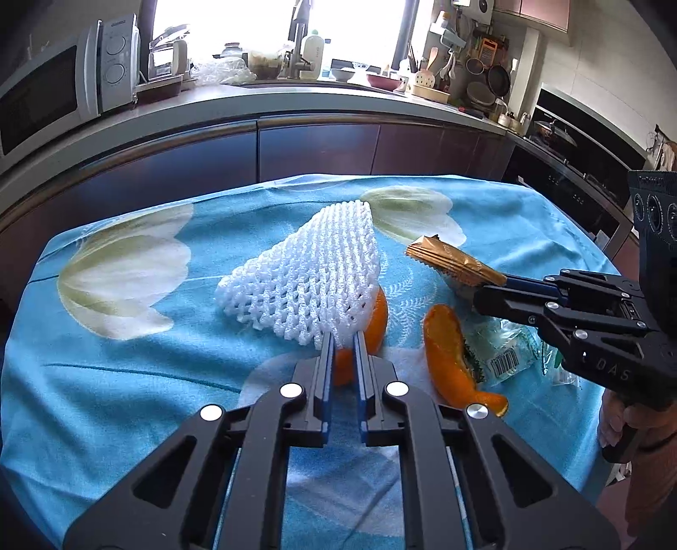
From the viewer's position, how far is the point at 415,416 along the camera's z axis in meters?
0.065

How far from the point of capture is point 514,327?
0.156 metres

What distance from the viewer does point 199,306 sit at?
0.157m

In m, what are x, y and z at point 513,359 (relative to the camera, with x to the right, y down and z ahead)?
(0.113, 0.057, 0.138)

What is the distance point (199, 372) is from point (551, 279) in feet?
0.749

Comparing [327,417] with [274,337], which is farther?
[274,337]

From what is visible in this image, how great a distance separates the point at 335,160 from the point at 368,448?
1.980 feet

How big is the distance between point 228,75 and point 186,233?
76.3 cm

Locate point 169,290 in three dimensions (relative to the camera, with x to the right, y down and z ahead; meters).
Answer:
(-0.125, 0.012, 0.159)

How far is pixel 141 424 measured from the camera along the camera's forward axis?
9.2cm

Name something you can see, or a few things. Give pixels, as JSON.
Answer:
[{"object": "orange peel", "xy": [377, 321]}, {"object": "white foam net", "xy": [305, 270]}, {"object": "blue flowered cloth", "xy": [106, 381]}, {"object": "clear plastic wrapper", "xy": [504, 360]}]

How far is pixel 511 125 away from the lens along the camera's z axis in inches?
48.77

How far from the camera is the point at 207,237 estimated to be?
202mm

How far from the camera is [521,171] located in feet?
3.650

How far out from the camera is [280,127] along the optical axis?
1.485ft

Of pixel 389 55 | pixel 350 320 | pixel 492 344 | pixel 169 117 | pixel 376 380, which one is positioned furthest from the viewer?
pixel 389 55

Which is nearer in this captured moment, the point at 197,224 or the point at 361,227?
the point at 361,227

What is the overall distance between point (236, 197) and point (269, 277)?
126 mm
